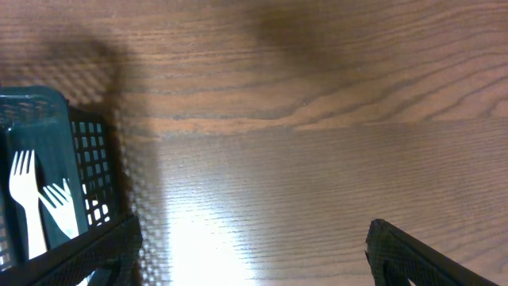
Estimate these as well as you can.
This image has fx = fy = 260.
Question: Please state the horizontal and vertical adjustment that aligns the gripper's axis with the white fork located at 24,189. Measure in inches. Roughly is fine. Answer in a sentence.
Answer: Shift 9 inches to the left and 3 inches down.

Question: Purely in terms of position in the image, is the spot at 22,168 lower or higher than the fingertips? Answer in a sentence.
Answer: The spot at 22,168 is higher in the image.

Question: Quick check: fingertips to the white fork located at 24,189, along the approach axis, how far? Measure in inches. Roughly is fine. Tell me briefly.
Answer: 5 inches ahead.

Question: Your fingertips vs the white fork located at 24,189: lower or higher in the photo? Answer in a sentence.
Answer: The fingertips are lower in the photo.

